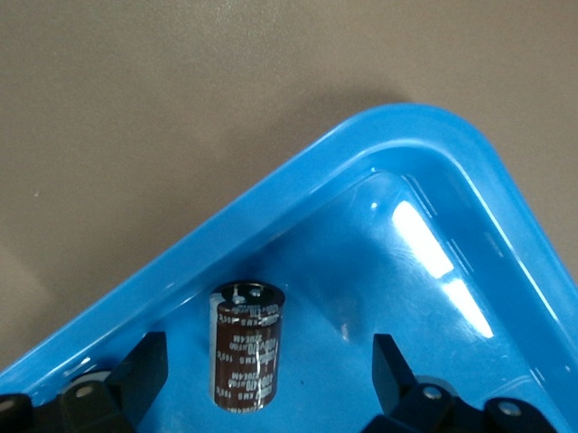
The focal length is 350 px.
A grasp on the capacitor requires a jaw opening of about one inch.
Physically, the capacitor is about two inches in length.
The distance between the lens and the capacitor is five inches.
